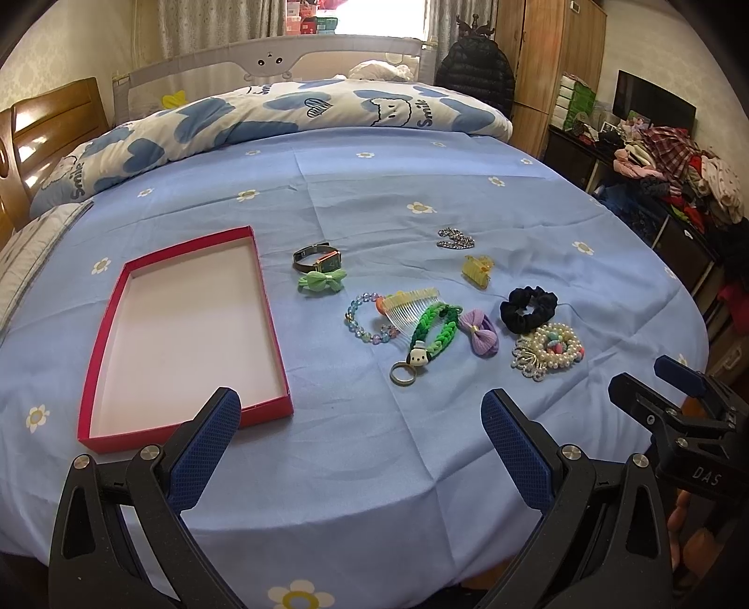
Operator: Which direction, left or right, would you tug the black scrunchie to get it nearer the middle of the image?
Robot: Left.
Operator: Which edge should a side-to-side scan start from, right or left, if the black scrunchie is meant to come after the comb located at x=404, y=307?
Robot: Left.
